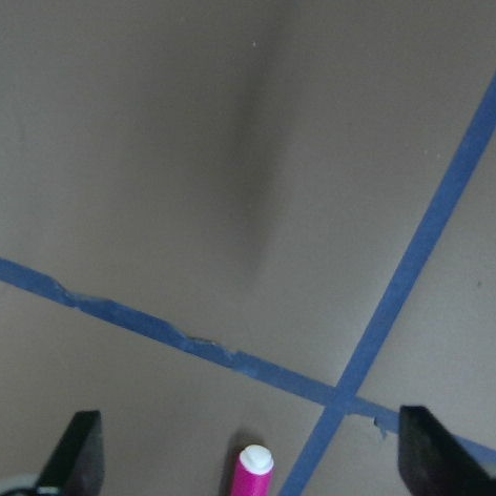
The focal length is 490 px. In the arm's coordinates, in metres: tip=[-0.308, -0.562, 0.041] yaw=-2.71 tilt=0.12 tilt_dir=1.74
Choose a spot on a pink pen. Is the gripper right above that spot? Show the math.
Pink pen: at (254, 465)
Where the gripper would land: (243, 360)
Error right in the image ≈ 0.005 m
Error up in the image ≈ -0.047 m
Image right, in the arm's axes = (cos(yaw), sin(yaw)) = (cos(-2.71), sin(-2.71)) = (-0.908, -0.418)
Image up, in the arm's axes = (-sin(yaw), cos(yaw)) = (0.418, -0.908)
Move = error right · image right + error up · image up = 0.005 · (-0.908, -0.418) + (-0.047) · (0.418, -0.908) = (-0.024, 0.041) m
Goal = tip + move = (-0.308, -0.562) + (-0.024, 0.041) = (-0.332, -0.521) m
Length of the move = √((-0.024)² + 0.041²) = 0.048 m
Lined up (within 0.02 m)? 0.048 ≥ 0.02, so no
